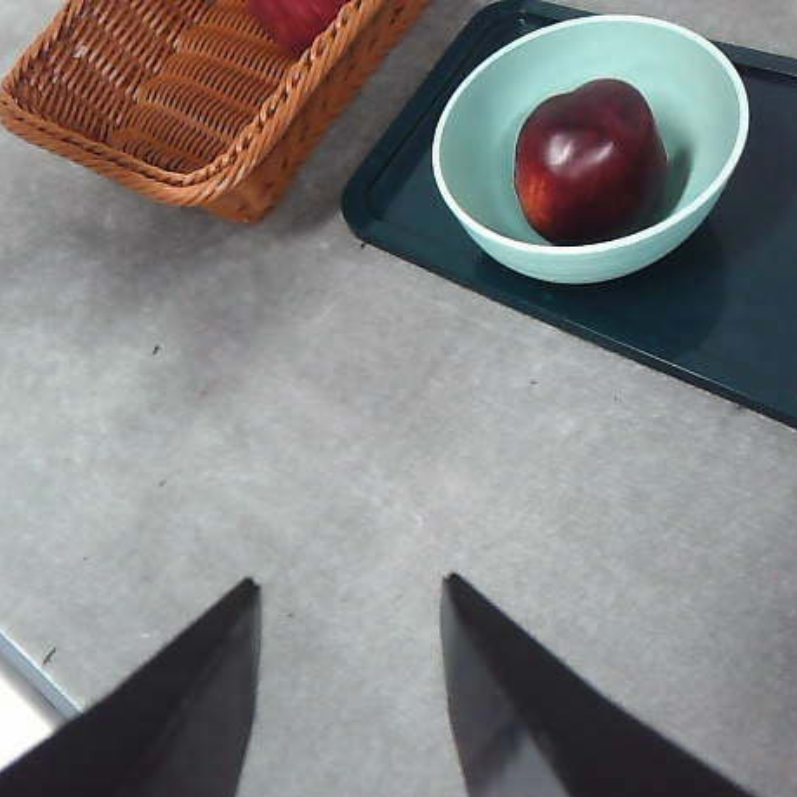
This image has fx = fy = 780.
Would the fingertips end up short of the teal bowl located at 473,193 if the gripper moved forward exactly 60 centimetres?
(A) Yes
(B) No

B

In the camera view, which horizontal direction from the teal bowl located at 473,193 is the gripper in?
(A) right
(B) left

B

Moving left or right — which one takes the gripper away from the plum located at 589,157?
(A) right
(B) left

B

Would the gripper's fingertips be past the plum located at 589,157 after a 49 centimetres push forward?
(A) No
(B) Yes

B

